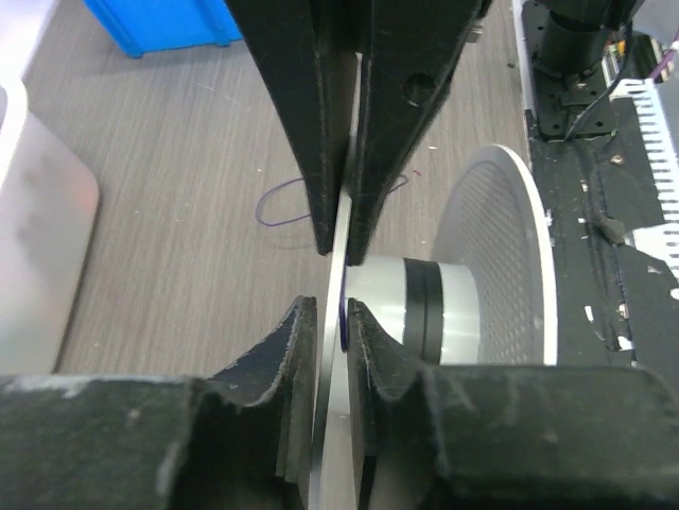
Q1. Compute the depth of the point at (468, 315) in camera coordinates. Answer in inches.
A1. 7.0 in.

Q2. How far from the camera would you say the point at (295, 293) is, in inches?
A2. 16.0 in.

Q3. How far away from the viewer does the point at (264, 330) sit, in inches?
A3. 15.6 in.

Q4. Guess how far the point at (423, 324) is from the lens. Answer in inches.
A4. 7.0 in.

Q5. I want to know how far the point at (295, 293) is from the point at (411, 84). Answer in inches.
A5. 12.6 in.

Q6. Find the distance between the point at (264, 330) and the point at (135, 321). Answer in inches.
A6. 5.6 in.

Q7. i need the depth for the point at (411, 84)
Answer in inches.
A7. 4.0 in.

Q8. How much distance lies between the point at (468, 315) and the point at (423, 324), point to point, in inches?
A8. 0.8 in.

